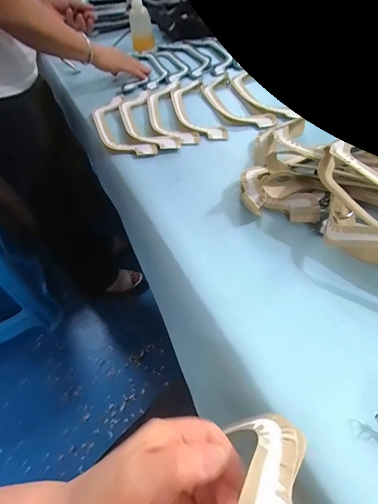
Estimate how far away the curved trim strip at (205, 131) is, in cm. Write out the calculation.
Edge pixels: (192, 81), (223, 140)
Real size ≈ 14.1 cm
Size in pixels = √((223 − 192)² + (140 − 81)²) = 67 px
Focal length ≈ 310 px
Distance = focal length × real size / size in pixels = 310 × 14.1 / 67 = 65.2 cm
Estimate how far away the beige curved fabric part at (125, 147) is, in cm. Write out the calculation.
Edge pixels: (115, 97), (154, 155)
Real size ≈ 14.1 cm
Size in pixels = √((154 − 115)² + (155 − 97)²) = 70 px
Distance = focal length × real size / size in pixels = 310 × 14.1 / 70 = 62.4 cm
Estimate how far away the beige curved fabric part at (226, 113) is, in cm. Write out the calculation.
Edge pixels: (210, 82), (262, 129)
Real size ≈ 15.0 cm
Size in pixels = √((262 − 210)² + (129 − 82)²) = 70 px
Distance = focal length × real size / size in pixels = 310 × 15.0 / 70 = 66.4 cm
